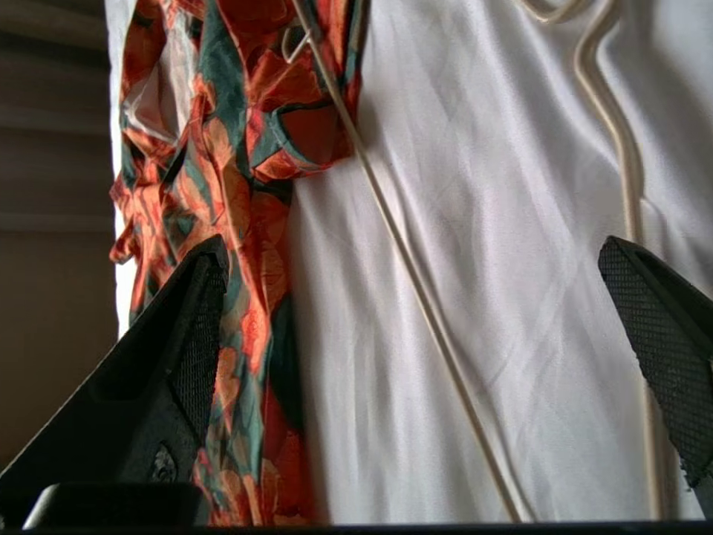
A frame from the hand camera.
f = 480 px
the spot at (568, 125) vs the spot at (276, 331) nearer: spot at (568, 125)
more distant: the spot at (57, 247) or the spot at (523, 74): spot at (57, 247)
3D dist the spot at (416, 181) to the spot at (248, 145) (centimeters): 14.0
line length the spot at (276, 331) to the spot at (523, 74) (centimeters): 21.1
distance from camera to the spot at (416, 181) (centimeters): 21.5
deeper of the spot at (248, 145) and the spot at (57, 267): spot at (57, 267)
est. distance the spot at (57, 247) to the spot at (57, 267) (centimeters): 5.6
